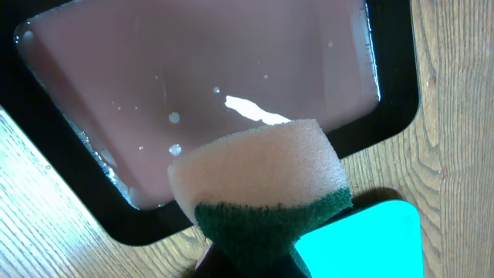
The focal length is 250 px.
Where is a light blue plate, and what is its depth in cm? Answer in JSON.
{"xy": [366, 246], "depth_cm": 30.6}
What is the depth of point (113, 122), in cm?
19.8
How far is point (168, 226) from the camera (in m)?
0.211
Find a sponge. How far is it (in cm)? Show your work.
Pixel: (259, 185)
Edges: (230, 135), (294, 240)
Apparent size = √((294 − 230)² + (240 − 135)²) = 123 px
True size ≈ 3.5 cm
Depth = focal length × true size ÷ apparent size = 250 × 3.5 ÷ 123 = 7.1 cm
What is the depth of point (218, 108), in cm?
21.1
